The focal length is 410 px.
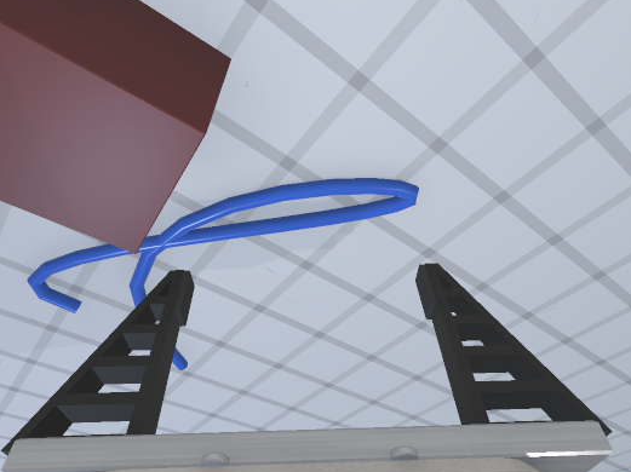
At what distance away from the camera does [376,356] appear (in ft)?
0.760

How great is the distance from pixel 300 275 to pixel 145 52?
0.114 m

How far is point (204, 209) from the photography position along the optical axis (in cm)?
15.4

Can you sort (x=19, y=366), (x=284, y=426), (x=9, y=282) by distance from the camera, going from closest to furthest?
(x=9, y=282) → (x=19, y=366) → (x=284, y=426)

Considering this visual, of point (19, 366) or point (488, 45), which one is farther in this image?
point (19, 366)

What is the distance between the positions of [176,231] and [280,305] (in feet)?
0.214

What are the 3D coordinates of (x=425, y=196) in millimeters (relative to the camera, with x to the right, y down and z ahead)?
(42, -15, 158)

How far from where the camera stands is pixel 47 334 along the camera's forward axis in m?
0.208

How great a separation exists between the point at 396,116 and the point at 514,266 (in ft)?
0.314

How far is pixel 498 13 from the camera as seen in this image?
11.5cm

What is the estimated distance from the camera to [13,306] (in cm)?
19.3

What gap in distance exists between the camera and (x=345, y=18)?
0.115 meters

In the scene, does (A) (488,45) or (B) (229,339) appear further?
(B) (229,339)

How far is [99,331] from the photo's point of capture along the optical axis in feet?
0.682

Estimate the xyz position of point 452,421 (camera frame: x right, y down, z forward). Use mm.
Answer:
(94, 128, 290)

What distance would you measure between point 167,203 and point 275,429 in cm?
20.0

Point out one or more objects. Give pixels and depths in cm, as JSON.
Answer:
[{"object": "block", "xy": [57, 86], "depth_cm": 7.9}]

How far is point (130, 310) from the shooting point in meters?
0.198
